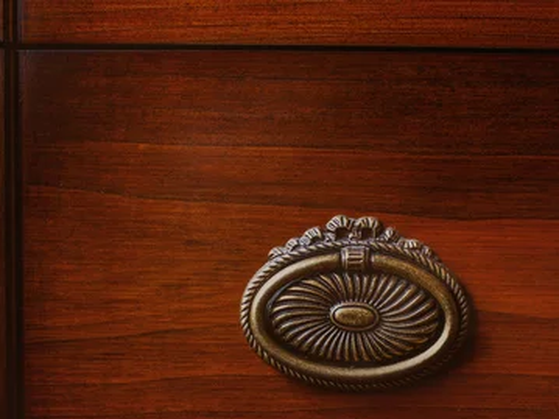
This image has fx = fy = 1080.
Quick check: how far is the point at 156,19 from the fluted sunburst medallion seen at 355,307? 12.9 cm.
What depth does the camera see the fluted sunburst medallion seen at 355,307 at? 39.8 cm.
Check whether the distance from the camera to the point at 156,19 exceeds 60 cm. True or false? False.
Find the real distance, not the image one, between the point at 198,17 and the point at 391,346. 14.1 cm.
